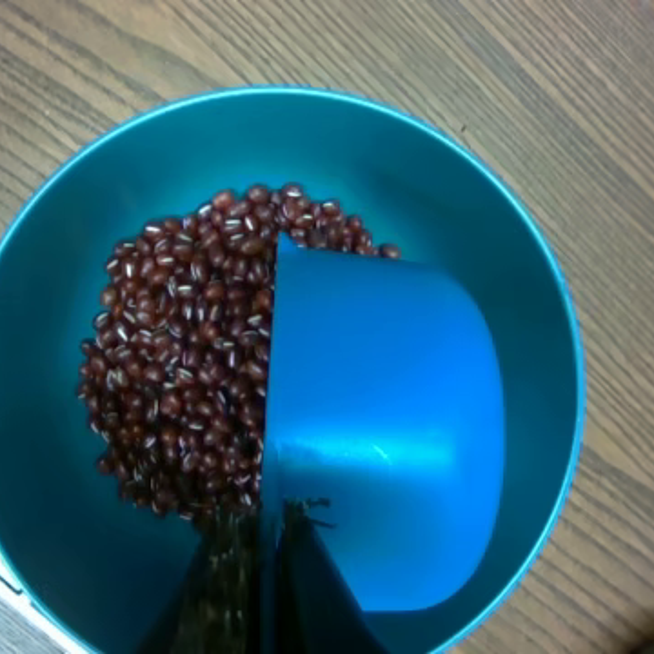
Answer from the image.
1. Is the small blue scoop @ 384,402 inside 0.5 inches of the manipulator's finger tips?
No
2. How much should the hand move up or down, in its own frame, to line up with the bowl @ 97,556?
2.8 inches down
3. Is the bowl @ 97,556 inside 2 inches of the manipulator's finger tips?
No
